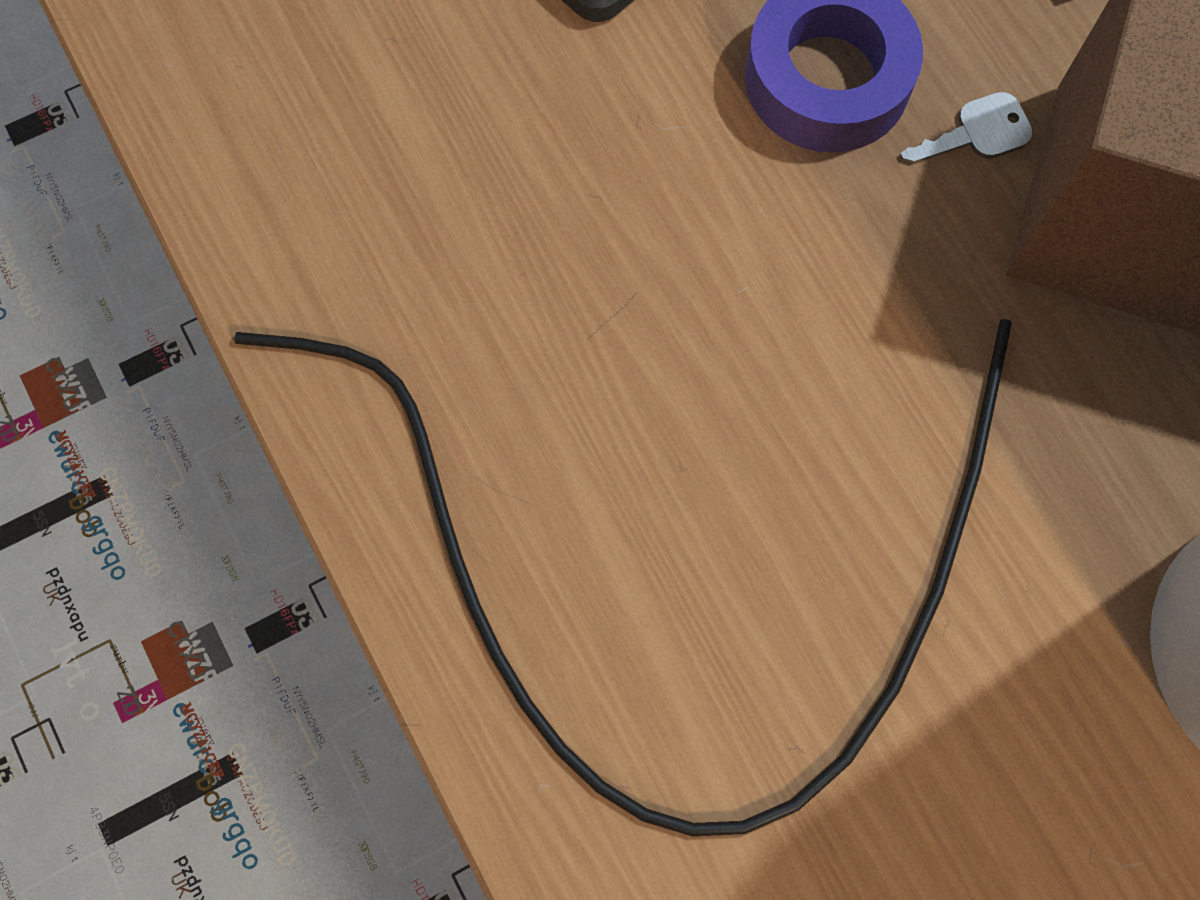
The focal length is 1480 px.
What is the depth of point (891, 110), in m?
0.477
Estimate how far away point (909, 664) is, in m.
0.438
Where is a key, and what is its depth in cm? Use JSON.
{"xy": [980, 130], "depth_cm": 49.2}
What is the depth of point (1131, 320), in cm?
47.5
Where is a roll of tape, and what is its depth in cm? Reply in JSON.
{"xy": [822, 107], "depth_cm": 47.5}
